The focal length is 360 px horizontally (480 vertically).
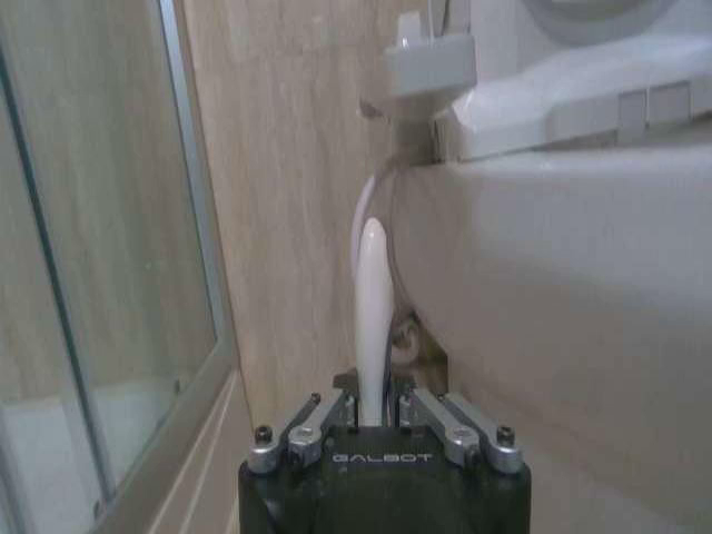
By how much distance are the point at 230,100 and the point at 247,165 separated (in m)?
0.096

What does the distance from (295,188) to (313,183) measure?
0.037 m

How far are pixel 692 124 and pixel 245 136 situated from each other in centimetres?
66.2

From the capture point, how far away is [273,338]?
0.760m

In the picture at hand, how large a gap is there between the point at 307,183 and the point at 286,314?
207 millimetres

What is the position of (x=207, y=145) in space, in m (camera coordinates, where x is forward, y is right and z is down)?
(0.709, -0.300, -0.187)

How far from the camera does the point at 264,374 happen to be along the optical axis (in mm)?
767

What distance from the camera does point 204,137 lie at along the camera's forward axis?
710mm

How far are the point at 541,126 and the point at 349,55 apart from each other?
46.7cm

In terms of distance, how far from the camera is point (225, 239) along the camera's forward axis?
0.736 m

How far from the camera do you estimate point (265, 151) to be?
71.6cm

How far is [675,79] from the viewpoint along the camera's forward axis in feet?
1.091

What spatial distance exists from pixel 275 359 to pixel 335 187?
29.7 centimetres

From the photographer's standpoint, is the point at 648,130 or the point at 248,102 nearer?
the point at 648,130

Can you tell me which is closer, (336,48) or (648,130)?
(648,130)

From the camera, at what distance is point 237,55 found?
2.269 feet

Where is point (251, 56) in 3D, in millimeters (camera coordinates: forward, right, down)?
(693, -207, -311)

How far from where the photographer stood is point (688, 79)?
13.05 inches

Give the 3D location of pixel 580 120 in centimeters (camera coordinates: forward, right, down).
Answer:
(33.5, 20.5, -10.6)

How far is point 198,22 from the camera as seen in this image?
0.681 meters
